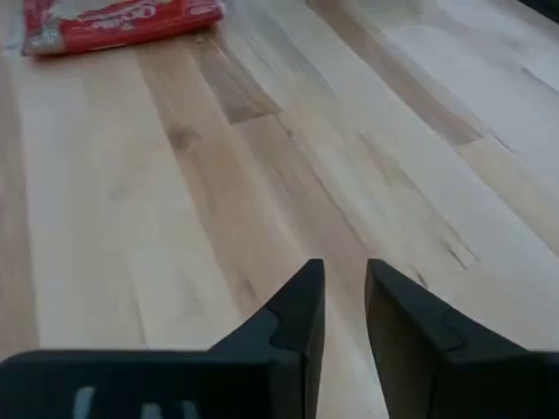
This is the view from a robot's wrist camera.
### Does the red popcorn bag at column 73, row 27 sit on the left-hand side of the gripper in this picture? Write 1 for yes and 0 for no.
1

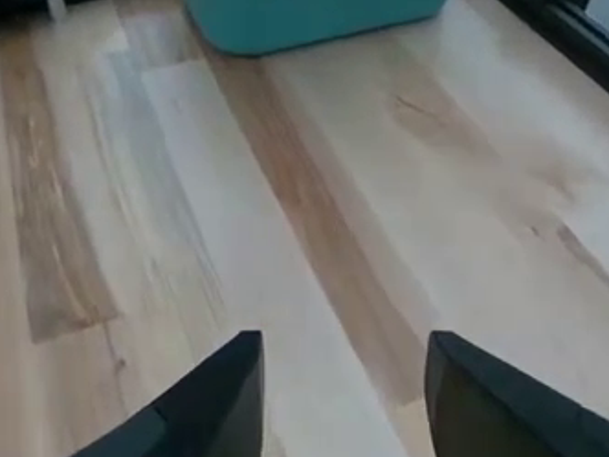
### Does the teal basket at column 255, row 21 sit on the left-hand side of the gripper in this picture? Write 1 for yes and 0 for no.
1

